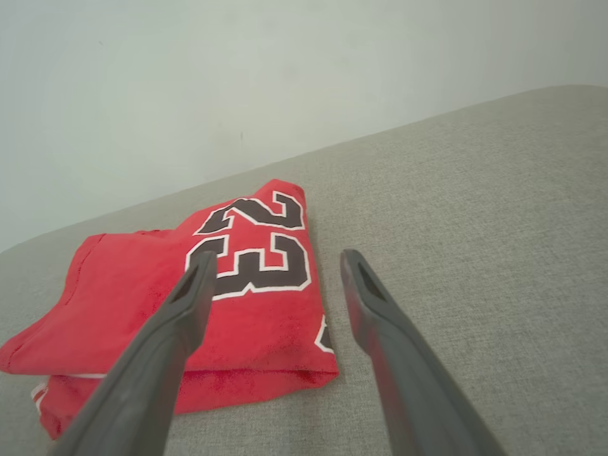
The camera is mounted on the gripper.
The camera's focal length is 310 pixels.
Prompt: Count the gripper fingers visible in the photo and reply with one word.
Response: Two

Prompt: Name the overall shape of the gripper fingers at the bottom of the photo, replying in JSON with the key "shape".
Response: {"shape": "long and tapered"}

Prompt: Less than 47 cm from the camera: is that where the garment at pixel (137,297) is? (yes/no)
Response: yes

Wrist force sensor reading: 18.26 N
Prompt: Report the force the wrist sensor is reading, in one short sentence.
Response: The wrist force sensor reads 18.26 N.

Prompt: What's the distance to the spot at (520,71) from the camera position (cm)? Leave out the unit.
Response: 53.2

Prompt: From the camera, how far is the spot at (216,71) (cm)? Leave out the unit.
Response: 55.1

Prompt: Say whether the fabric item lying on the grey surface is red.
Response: Yes, it is red.

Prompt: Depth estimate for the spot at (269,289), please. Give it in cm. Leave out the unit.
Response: 17.9

